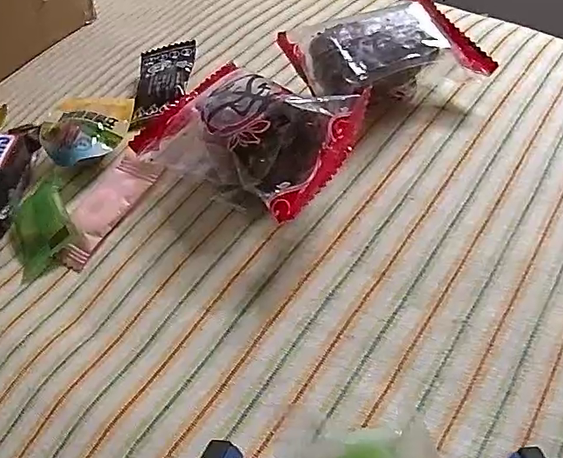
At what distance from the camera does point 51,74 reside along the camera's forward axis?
283mm

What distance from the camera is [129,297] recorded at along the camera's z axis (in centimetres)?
16.3

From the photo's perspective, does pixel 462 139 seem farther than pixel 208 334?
Yes

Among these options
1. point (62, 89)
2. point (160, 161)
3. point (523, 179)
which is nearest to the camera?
point (523, 179)

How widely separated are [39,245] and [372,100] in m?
0.134

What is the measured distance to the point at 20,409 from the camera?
0.459 feet

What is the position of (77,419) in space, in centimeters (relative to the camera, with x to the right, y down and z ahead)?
(-5.9, 5.0, 13.6)

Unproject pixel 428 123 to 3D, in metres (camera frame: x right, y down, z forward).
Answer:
(0.055, -0.042, 0.199)

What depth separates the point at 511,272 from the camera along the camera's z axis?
5.82 inches

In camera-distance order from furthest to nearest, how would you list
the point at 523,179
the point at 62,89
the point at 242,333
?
the point at 62,89 > the point at 523,179 > the point at 242,333

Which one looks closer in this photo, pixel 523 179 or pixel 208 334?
pixel 208 334

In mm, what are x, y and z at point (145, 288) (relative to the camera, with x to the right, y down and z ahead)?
(-43, 18, 165)

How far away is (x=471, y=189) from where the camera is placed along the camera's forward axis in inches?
6.81

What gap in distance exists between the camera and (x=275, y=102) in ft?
0.535

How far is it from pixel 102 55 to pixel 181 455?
23.7 cm

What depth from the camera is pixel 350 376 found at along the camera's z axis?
0.439 ft

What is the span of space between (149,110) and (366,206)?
0.110 metres

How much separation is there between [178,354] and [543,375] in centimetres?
10.0

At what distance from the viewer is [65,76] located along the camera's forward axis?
27.6 centimetres

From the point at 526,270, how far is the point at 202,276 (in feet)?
0.323

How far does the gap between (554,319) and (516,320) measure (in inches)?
0.45

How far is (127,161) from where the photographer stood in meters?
0.203
